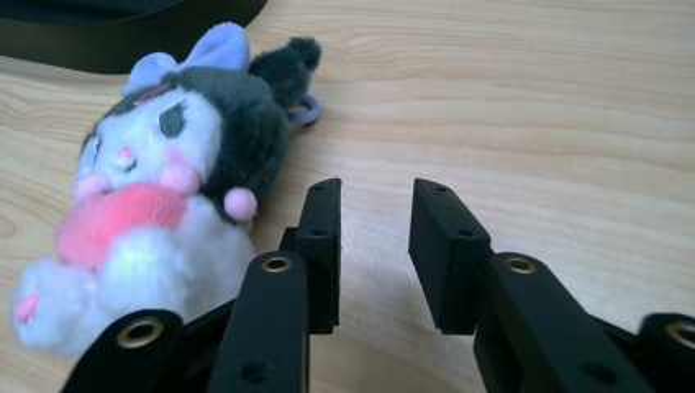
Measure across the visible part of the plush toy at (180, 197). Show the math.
Physical span ≈ 6.1 cm
Endpoints: (83, 152), (248, 229)
Span in the image = √((248 − 83)² + (229 − 152)²) = 182 px
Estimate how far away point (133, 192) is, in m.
0.092
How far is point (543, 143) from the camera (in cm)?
15.0
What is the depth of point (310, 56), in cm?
14.4
